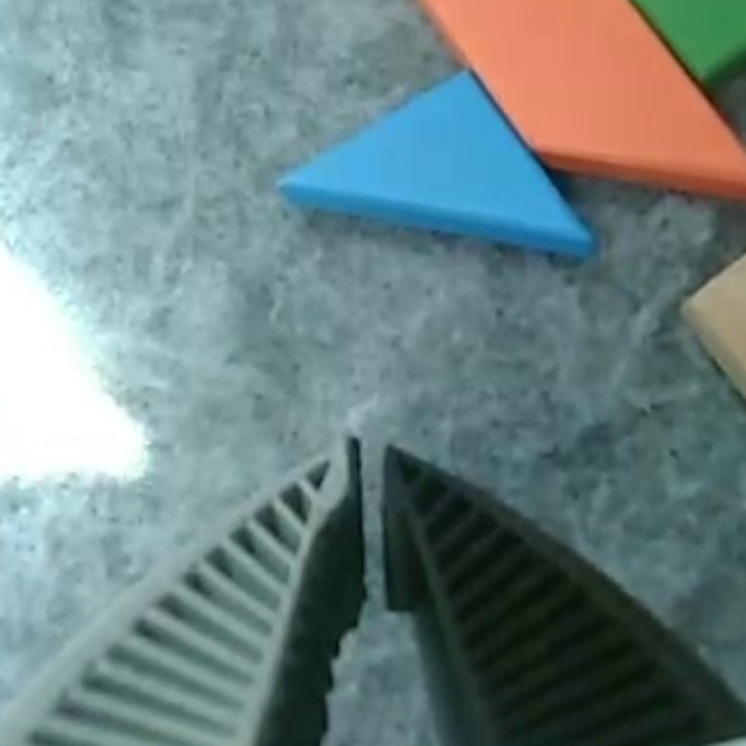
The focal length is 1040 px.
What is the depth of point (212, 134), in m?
0.149
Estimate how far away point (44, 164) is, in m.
0.149
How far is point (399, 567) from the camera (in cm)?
11.3
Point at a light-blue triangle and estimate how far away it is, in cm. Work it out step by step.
Position in the image: (440, 173)
Edge pixels: (433, 232), (461, 73)
Size in pixels = √((461 - 433)² + (232 - 73)²) = 161 px
Real size ≈ 2.2 cm
Distance from the camera = focal length · real size / size in pixels = 1040 · 2.2 / 161 = 14.2 cm
